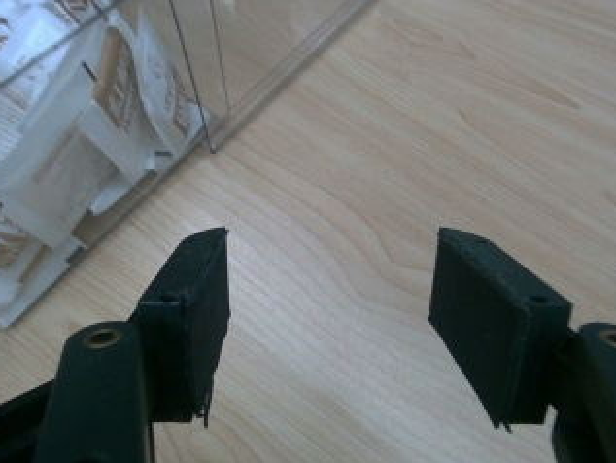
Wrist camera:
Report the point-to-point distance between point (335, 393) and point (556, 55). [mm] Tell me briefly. The straight-line distance between point (335, 393) and point (556, 55) is 265mm.
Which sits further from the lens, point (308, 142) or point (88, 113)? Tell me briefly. Between point (88, 113) and point (308, 142), the object deeper in the scene is point (308, 142).
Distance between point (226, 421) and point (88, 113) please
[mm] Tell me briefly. The real-world distance between point (226, 421) and point (88, 113) is approximately 142mm.
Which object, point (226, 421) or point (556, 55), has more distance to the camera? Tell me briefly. For point (226, 421) versus point (556, 55), the deeper object is point (556, 55).
